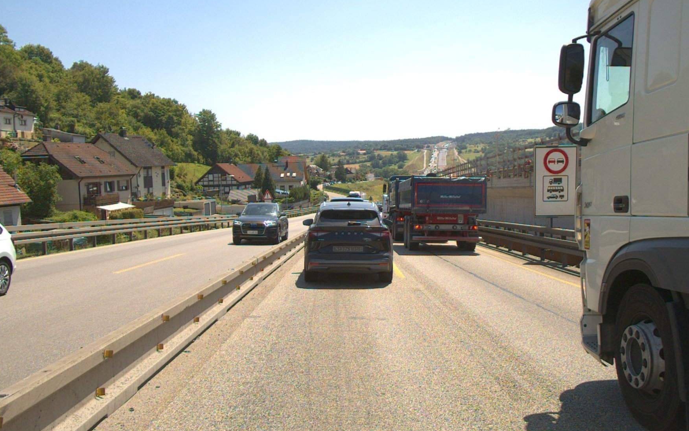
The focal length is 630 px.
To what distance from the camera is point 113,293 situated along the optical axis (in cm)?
1129

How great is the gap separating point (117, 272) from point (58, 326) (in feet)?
21.6

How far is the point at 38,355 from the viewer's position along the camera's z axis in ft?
21.9

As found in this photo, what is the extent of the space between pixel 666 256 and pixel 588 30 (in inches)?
71.5

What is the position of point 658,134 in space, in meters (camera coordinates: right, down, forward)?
(2.13, -0.52, 4.27)

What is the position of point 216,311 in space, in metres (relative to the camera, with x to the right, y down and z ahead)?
(-1.71, 1.22, 8.56)

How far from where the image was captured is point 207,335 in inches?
302

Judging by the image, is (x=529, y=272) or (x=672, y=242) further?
(x=529, y=272)

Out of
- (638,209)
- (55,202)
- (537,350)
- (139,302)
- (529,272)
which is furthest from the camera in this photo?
(55,202)

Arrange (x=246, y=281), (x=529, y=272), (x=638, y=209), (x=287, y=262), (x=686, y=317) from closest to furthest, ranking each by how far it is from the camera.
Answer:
1. (x=686, y=317)
2. (x=638, y=209)
3. (x=246, y=281)
4. (x=529, y=272)
5. (x=287, y=262)

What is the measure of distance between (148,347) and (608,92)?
172 inches

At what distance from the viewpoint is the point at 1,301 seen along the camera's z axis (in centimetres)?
1042

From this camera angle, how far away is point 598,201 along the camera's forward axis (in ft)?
16.8

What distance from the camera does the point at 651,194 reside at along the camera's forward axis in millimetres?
4322

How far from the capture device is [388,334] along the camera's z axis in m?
7.58

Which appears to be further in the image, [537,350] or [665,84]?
[537,350]

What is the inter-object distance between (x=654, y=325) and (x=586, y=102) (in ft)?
5.48

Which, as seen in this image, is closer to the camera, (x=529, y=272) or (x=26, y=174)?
(x=529, y=272)

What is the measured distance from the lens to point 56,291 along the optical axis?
1149 cm

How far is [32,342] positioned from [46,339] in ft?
0.76

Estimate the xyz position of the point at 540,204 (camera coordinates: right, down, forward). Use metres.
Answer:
(5.77, -0.31, 18.65)

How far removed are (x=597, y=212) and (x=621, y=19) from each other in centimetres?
148

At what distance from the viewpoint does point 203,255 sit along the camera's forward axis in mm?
19781
